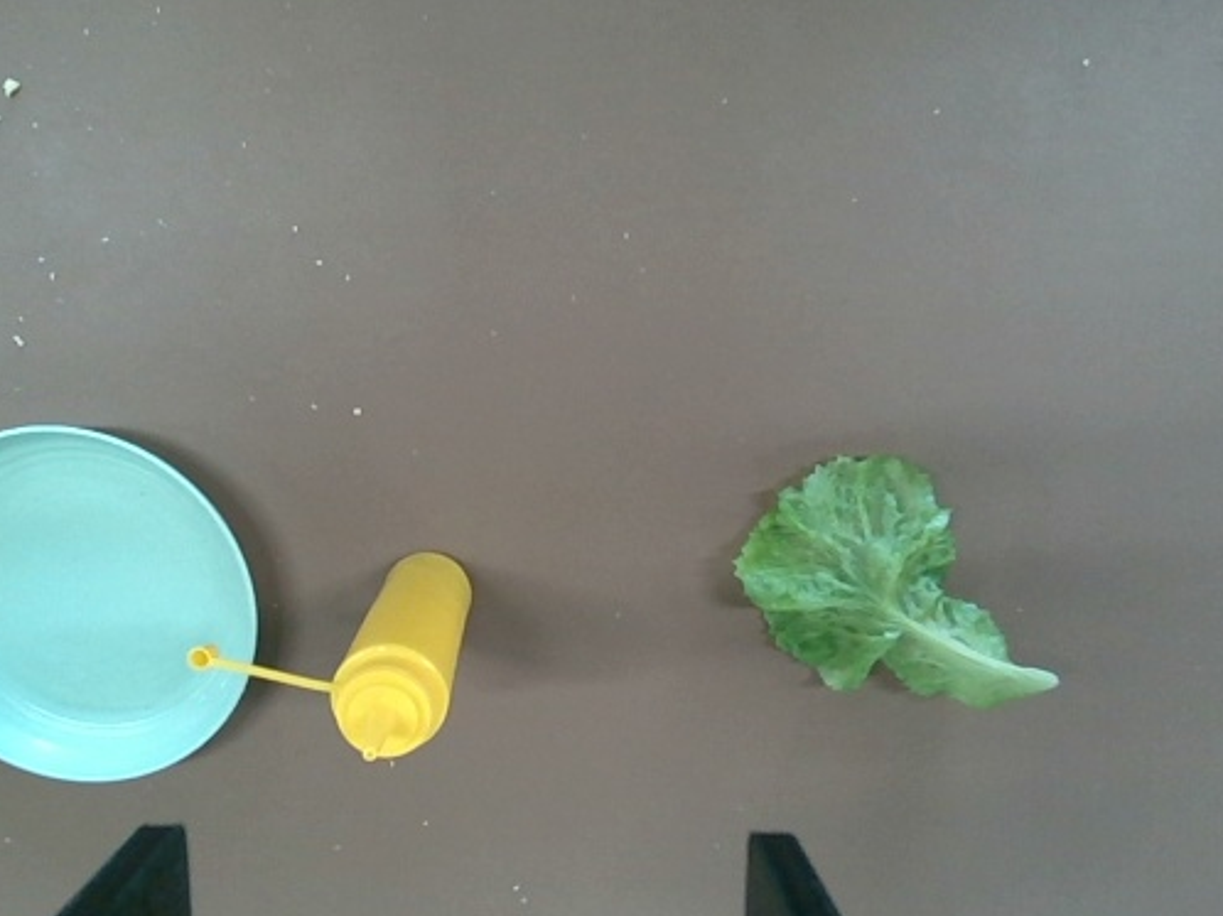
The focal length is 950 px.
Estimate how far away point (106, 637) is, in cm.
52.4
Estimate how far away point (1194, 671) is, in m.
0.520
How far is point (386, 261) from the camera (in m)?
0.478
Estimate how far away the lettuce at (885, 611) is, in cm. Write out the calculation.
Real size ~ 13.7 cm
Opposite edges: (803, 482), (937, 693)
Apparent size = sqrt((937 - 803)**2 + (693 - 482)**2) = 250 px
Depth = focal length * real size / apparent size = 950 * 13.7 / 250 = 52.1 cm
